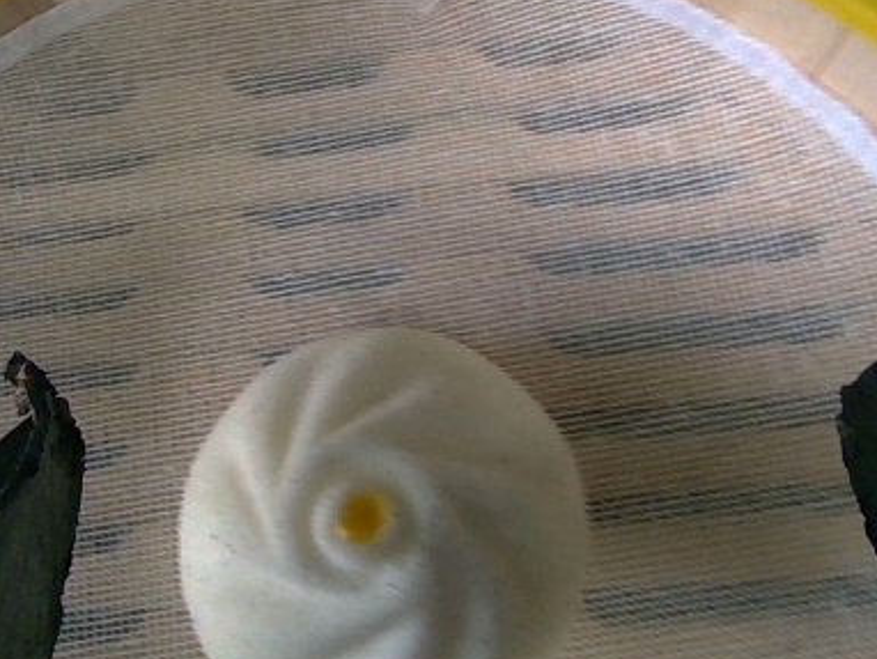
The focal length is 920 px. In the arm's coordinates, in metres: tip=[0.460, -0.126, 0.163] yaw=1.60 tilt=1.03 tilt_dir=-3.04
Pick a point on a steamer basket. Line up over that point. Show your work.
Steamer basket: at (694, 398)
Where the gripper would land: (446, 458)
Offset right in the image ≈ 0.041 m
Offset up in the image ≈ 0.018 m
Image right, in the arm's axes = (cos(yaw), sin(yaw)) = (cos(1.60), sin(1.60)) = (-0.029, 1.000)
Image up, in the arm's axes = (-sin(yaw), cos(yaw)) = (-1.000, -0.029)
Move = offset right · image right + offset up · image up = 0.041 · (-0.029, 1.000) + 0.018 · (-1.000, -0.029) = (-0.019, 0.040) m
Target = tip + move = (0.460, -0.126) + (-0.019, 0.040) = (0.441, -0.086) m
Length of the move = √((-0.019)² + 0.040²) = 0.044 m
Already lined up (within 0.02 m)? 0.044 ≥ 0.02, so no
